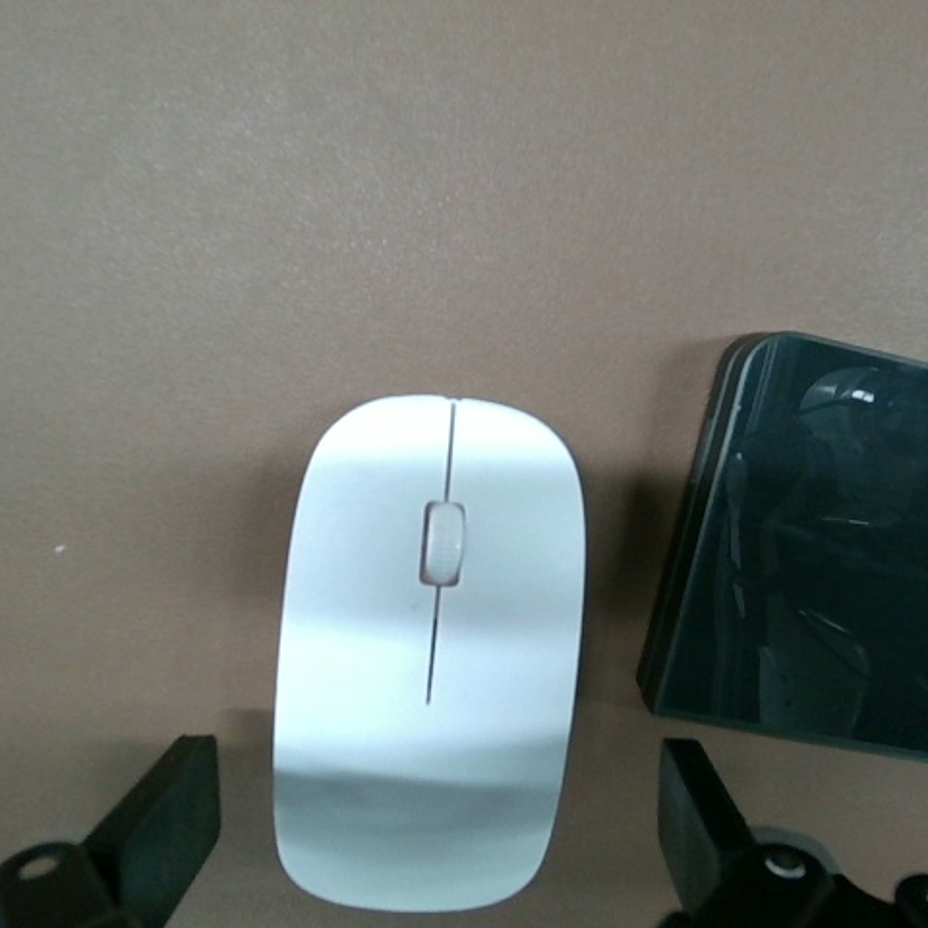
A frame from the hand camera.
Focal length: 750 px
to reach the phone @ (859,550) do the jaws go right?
yes
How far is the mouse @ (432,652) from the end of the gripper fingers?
0.033 m
